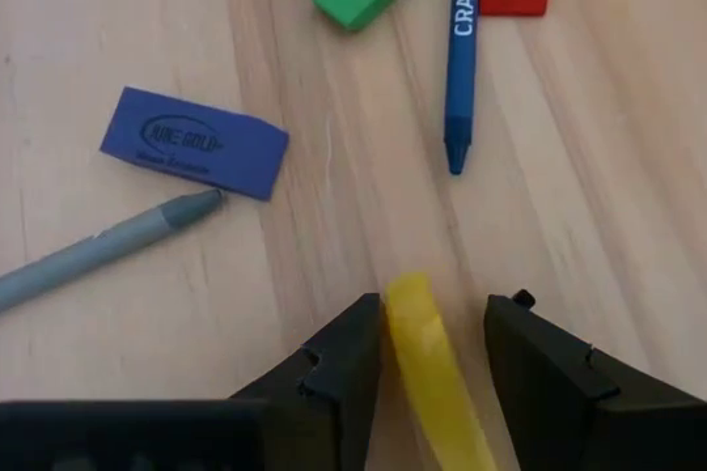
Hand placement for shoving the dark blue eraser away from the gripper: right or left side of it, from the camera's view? Right.
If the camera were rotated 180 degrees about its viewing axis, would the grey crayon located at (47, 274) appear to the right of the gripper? Yes.
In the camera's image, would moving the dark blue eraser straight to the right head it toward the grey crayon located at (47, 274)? No.
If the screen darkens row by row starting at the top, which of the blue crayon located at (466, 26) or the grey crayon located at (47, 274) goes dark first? The blue crayon.
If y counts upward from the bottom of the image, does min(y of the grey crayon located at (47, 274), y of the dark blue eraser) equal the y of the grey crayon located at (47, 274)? Yes.
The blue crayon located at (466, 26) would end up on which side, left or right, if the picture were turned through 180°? Left.
